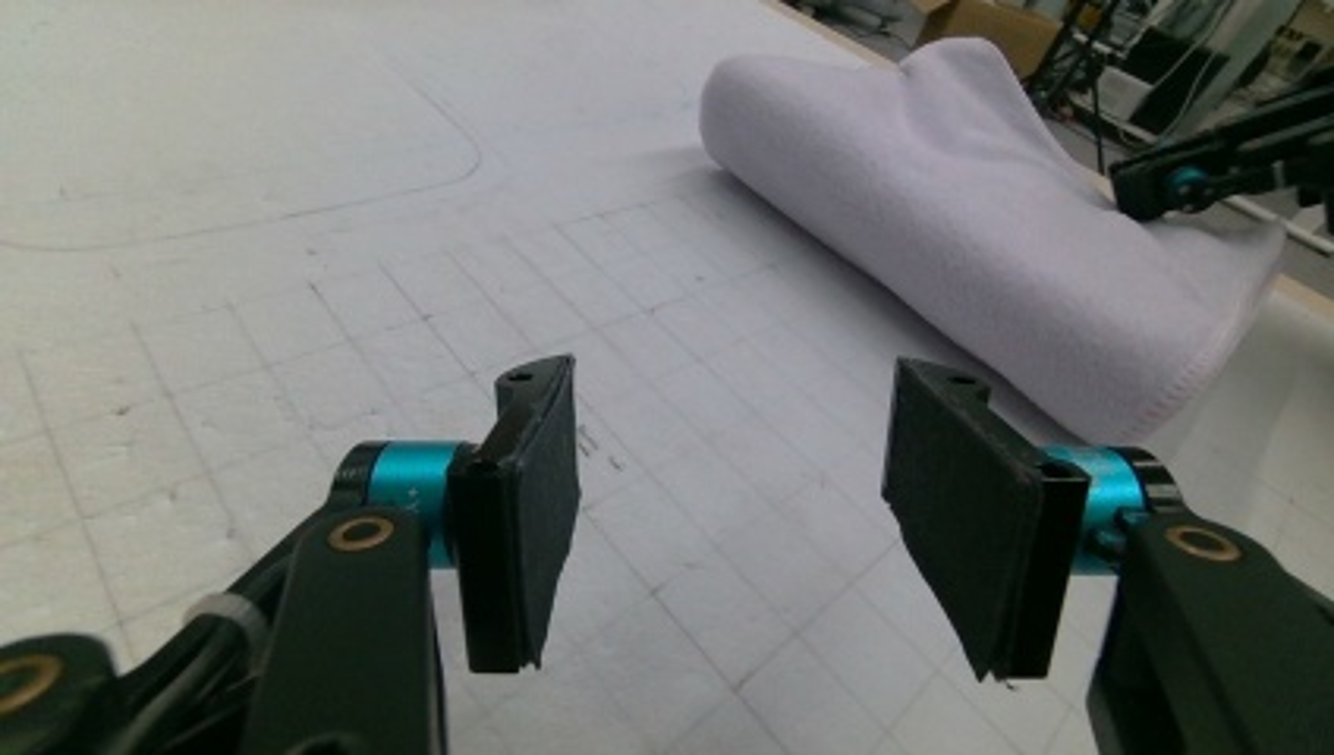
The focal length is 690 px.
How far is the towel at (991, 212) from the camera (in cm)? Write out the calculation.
Real span ≈ 18.3 cm
Edges: (744, 56), (1226, 360)
Apparent span = √((1226 - 744)² + (360 - 56)²) = 570 px
Depth = focal length × real span / apparent span = 690 × 18.3 / 570 = 22.2 cm
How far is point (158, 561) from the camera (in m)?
0.12
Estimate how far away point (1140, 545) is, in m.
0.07
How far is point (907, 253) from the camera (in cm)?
22.3
